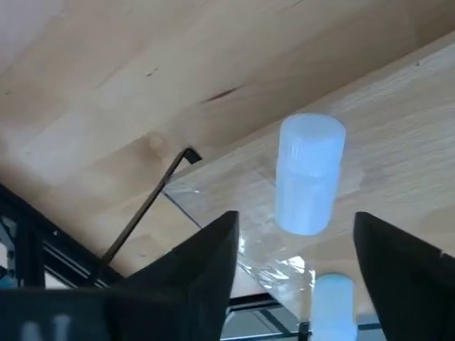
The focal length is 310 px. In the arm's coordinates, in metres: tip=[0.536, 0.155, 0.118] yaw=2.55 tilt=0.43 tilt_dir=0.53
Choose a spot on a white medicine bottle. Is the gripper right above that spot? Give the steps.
White medicine bottle: at (307, 175)
Spot straight below the gripper: (313, 137)
Offset right in the picture ≈ 0.000 m
Offset up in the picture ≈ -0.018 m
Picture right, in the arm's axes = (cos(yaw), sin(yaw)) = (cos(2.55), sin(2.55)) = (-0.830, 0.558)
Picture up, in the arm's axes = (-sin(yaw), cos(yaw)) = (-0.558, -0.830)
Move = offset right × picture right + offset up × picture up = 0.000 × (-0.830, 0.558) + (-0.018) × (-0.558, -0.830) = (0.010, 0.015) m
Target = tip + move = (0.536, 0.155) + (0.010, 0.015) = (0.546, 0.170) m
Length of the move = √(0.010² + 0.015²) = 0.018 m
Lined up (within 0.02 m)? 0.018 < 0.02, so yes
